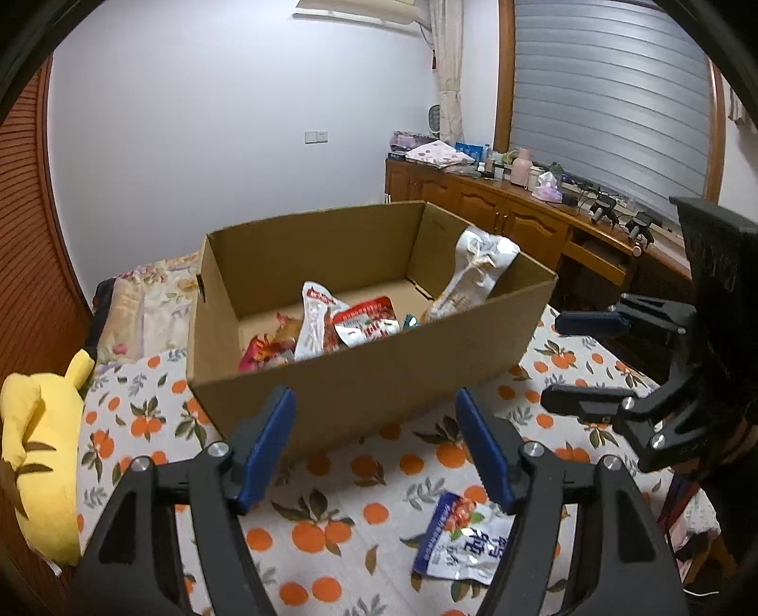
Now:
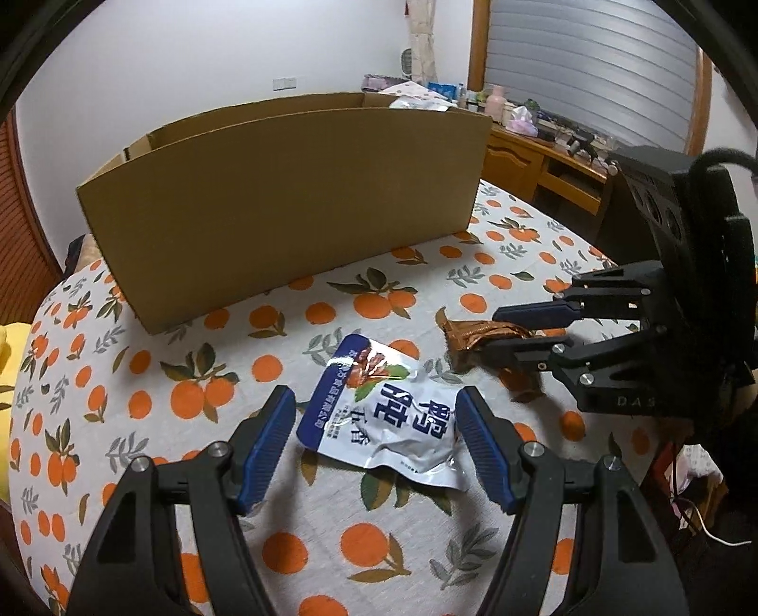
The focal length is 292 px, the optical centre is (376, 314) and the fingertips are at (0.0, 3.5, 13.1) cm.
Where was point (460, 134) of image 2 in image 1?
[524, 305]
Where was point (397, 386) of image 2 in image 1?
[478, 529]
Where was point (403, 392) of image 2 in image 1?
[482, 533]
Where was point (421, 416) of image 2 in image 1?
[494, 548]
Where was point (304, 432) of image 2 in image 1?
[417, 563]
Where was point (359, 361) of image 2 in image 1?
[452, 513]
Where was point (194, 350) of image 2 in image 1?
[304, 495]
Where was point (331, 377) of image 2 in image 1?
[434, 526]
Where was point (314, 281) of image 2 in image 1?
[401, 431]
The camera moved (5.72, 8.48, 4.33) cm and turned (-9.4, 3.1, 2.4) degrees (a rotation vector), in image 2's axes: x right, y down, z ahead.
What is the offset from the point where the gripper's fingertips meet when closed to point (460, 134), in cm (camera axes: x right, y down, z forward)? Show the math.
Match in image 1: (524, 305)
Lens distortion: too large to triangulate
Depth ≈ 18.6 cm
Right of the camera ≈ 6.4 cm
Down from the camera ≈ -13.8 cm
Offset = (right, down, depth) - fingertips = (6.4, -13.8, 18.6) - (0.0, 3.5, 13.1) = (6.4, -17.3, 5.5) cm
If I closed now, would that point be between the fingertips? no
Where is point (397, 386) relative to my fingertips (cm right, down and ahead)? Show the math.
Match in image 1: (478, 529)
Lens distortion: too large to triangulate
Depth ≈ 13.4 cm
Right of the camera = (x - centre x) * depth / focal length = (397 - 376) * 13.4 / 292 = 1.0 cm
Down from the camera = (y - centre y) * depth / focal length = (386 - 314) * 13.4 / 292 = 3.3 cm
Offset = (right, down, depth) - fingertips = (1.0, 3.3, 13.4) - (0.0, 3.5, 13.1) = (1.0, -0.2, 0.3) cm
If I closed now, would that point be between the fingertips? yes
